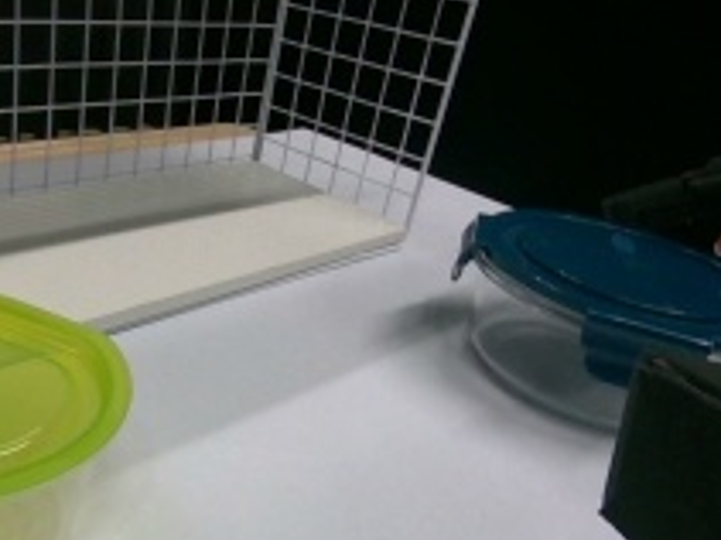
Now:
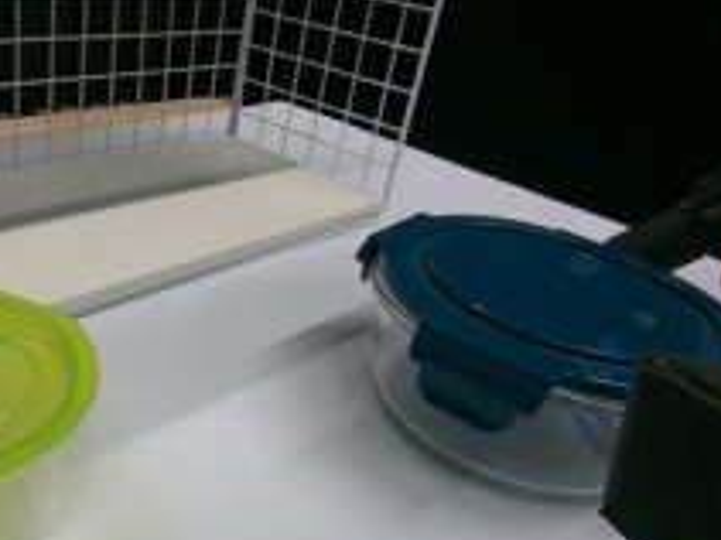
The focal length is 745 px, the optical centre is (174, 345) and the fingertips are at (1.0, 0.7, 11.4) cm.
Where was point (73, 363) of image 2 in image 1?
[106, 378]
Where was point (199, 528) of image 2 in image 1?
out of view
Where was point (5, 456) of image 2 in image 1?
[39, 466]
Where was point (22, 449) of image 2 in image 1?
[57, 460]
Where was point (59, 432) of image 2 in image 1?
[94, 444]
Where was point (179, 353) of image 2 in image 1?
[205, 372]
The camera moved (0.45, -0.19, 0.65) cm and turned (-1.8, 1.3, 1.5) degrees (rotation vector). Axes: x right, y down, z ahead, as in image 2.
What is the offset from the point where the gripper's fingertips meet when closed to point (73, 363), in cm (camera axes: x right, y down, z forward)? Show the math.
Match in image 1: (106, 378)
Lens distortion: small
Without the rotation = (106, 378) rotated by (1.8, -1.3, -1.5) degrees = (90, 357)
Parallax in x = 90 − 73 = 17 px
Pixels from centre = 90 − 174 = -84 px
Depth = (focal length × move right − pixels from centre × move ahead) / parallax = (745 × 0.45 − (-84) × 0.65) / 17 = (335.25 − (-54.6)) / 17 = 389.85 / 17 = 22.9 cm
Right of the camera = (x − centre x) × depth / focal length = (73 − 174) × 22.9 / 745 = -3.1 cm
Down from the camera = (y − centre y) × depth / focal length = (363 − 345) × 22.9 / 745 = 0.6 cm
From the fingertips = (right, down, depth) − fingertips = (-3.1, 0.6, 22.9) − (1.0, 0.7, 11.4) = (-4.1, -0.1, 11.5) cm
Is that point where the fingertips would close? no
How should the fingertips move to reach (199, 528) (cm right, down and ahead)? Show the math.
Match in image 1: out of view, so can't triangulate
Estimated depth ≈ 25.9 cm
Right of the camera = (x − centre x) × depth / focal length = (199 − 174) × 25.9 / 745 = 0.9 cm
Down from the camera = (y − centre y) × depth / focal length = (528 − 345) × 25.9 / 745 = 6.4 cm
From the fingertips = (right, down, depth) − fingertips = (0.9, 6.4, 25.9) − (1.0, 0.7, 11.4) = (-0.1, 5.7, 14.5) cm
Is that point where the fingertips would close? no
